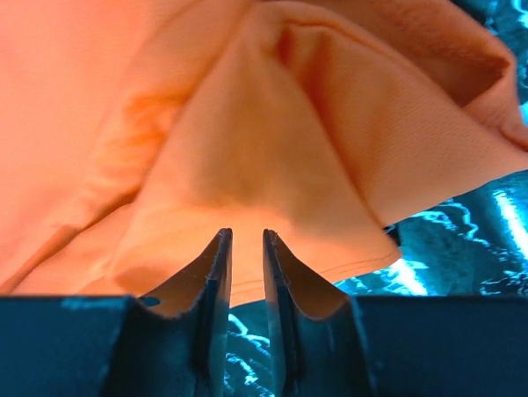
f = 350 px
* **the orange cloth near (148, 113) forward offset from the gripper tips along the approach axis:** 1.7 inches
* **the orange cloth near (148, 113) L/R of the jaws:** left
